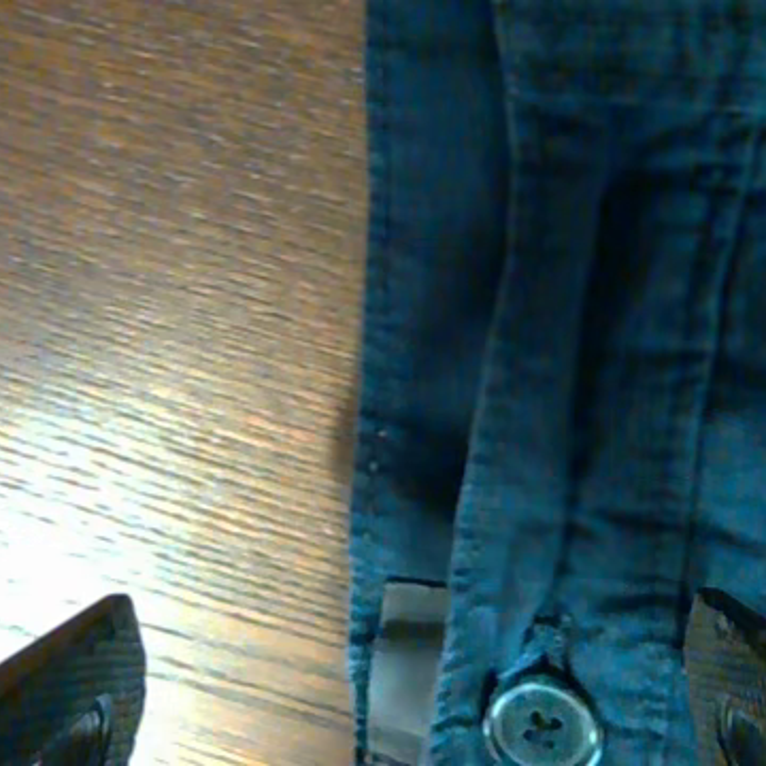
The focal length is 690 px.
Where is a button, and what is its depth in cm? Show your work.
Pixel: (541, 730)
Edges: (484, 720), (594, 720)
Apparent size = 594 - 484 = 110 px
Physical size ≈ 1.9 cm
Distance from the camera = focal length × physical size / apparent size = 690 × 1.9 / 110 = 11.9 cm
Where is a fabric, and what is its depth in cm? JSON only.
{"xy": [730, 362], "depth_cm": 10.4}
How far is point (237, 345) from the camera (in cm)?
11.2
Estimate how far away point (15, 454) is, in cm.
12.4
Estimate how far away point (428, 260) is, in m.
0.104
